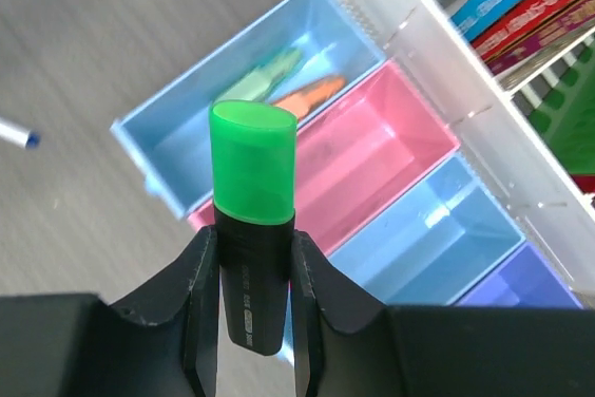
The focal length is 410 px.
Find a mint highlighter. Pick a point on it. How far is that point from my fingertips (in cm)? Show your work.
Where the fingertips would meet: at (258, 240), depth ≈ 14.9 cm
Mint highlighter: at (251, 133), depth ≈ 10.8 cm
Forward = object depth − fingertip depth = 10.8 − 14.9 = -4.1 cm
Right of the fingertips ≈ -0.1 cm
Down from the fingertips ≈ -3.3 cm
Straight-line distance = √(forward² + right² + down²) = √((-4.1)² + (-0.1)² + (-3.3)²) = 5.3 cm
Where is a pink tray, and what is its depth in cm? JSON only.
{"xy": [364, 151], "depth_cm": 33.5}
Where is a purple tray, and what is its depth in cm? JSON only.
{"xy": [523, 281], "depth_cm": 30.3}
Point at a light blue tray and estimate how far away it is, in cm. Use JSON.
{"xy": [162, 135], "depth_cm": 32.1}
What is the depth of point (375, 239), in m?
0.33
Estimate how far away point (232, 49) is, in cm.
27.8
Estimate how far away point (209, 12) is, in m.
0.34
